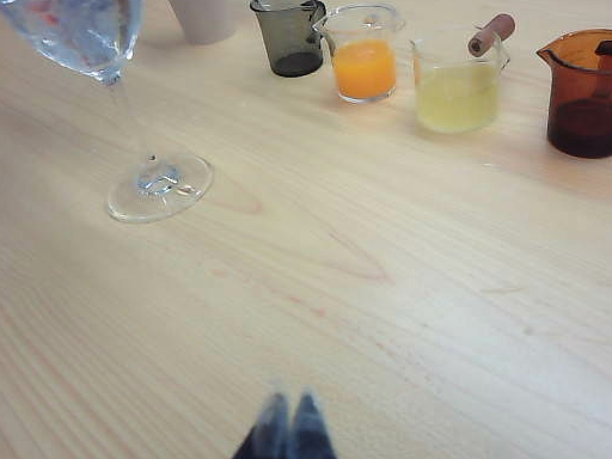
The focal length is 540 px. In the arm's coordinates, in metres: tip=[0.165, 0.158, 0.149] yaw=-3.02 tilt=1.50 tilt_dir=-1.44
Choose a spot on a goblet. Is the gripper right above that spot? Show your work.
Goblet: pixel (71, 1)
Going straight down, the gripper lands: below the image
Offset right in the image ≈ -0.133 m
Offset up in the image ≈ 0.222 m
Image right, in the arm's axes = (cos(yaw), sin(yaw)) = (cos(-3.02), sin(-3.02)) = (-0.993, -0.121)
Image up, in the arm's axes = (-sin(yaw), cos(yaw)) = (0.121, -0.993)
Move = offset right * image right + offset up * image up = -0.133 * (-0.993, -0.121) + 0.222 * (0.121, -0.993) = (0.159, -0.204) m
Target = tip + move = (0.165, 0.158) + (0.159, -0.204) = (0.324, -0.046) m
Distance to move = sqrt(0.159^2 + (-0.204)^2) = 0.259 m
Lined up (within 0.02 m)? 0.259 >= 0.02, so no
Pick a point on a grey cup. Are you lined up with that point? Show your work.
Grey cup: pixel (291, 32)
Going straight down, the gripper lands: below the image
Offset right in the image ≈ -0.054 m
Offset up in the image ≈ 0.398 m
Image right, in the arm's axes = (cos(yaw), sin(yaw)) = (cos(-3.02), sin(-3.02)) = (-0.993, -0.121)
Image up, in the arm's axes = (-sin(yaw), cos(yaw)) = (0.121, -0.993)
Move = offset right * image right + offset up * image up = -0.054 * (-0.993, -0.121) + 0.398 * (0.121, -0.993) = (0.102, -0.389) m
Target = tip + move = (0.165, 0.158) + (0.102, -0.389) = (0.267, -0.231) m
Distance to move = sqrt(0.102^2 + (-0.389)^2) = 0.402 m
Lined up (within 0.02 m)? 0.402 >= 0.02, so no
